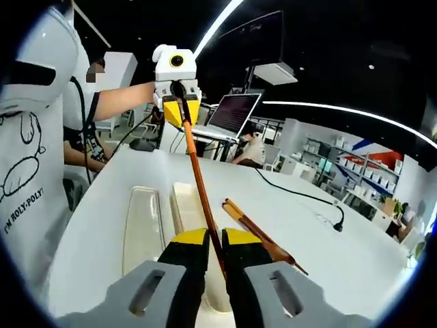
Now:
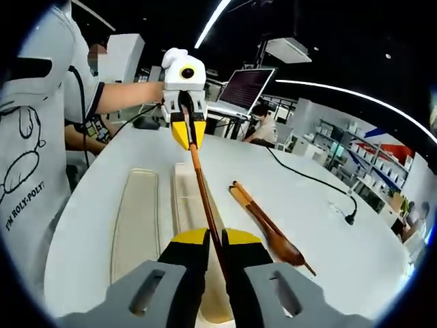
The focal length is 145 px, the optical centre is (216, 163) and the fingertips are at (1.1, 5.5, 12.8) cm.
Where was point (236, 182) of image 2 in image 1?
[228, 199]
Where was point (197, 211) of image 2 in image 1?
[196, 223]
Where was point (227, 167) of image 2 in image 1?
[218, 187]
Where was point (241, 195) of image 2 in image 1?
[233, 210]
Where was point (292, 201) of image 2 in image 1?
[281, 215]
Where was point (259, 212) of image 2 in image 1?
[250, 224]
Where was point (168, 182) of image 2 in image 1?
[168, 199]
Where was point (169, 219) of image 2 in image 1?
[172, 233]
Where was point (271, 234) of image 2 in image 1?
[263, 241]
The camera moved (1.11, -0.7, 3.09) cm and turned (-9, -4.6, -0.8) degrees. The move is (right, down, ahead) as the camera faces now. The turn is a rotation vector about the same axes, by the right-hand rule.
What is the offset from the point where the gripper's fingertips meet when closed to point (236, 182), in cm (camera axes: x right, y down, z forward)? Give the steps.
Same point in image 1: (228, 199)
Lens distortion: small
Without the rotation = (228, 199) rotated by (9, 4.6, 0.8) degrees = (239, 176)
Disparity in y = 176 − 182 = -6 px, too small to triangulate
Depth by eye ≈ 28.2 cm
Right of the camera = (x − centre x) × depth ÷ focal length = (236 − 216) × 28.2 ÷ 145 = 3.9 cm
Down from the camera = (y − centre y) × depth ÷ focal length = (182 − 163) × 28.2 ÷ 145 = 3.7 cm
Offset = (right, down, depth) − fingertips = (3.9, 3.7, 28.2) − (1.1, 5.5, 12.8) = (2.8, -1.8, 15.4) cm
Would the fingertips close on that exact spot? no
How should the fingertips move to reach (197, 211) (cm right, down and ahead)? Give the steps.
Same point in image 1: (196, 223)
Lens distortion: too large to triangulate
Depth by eye ≈ 19.2 cm
Right of the camera ≈ -2.6 cm
Down from the camera ≈ 6.7 cm
Offset = (right, down, depth) − fingertips = (-2.6, 6.7, 19.2) − (1.1, 5.5, 12.8) = (-3.7, 1.2, 6.4) cm
Would the fingertips close on that exact spot? no
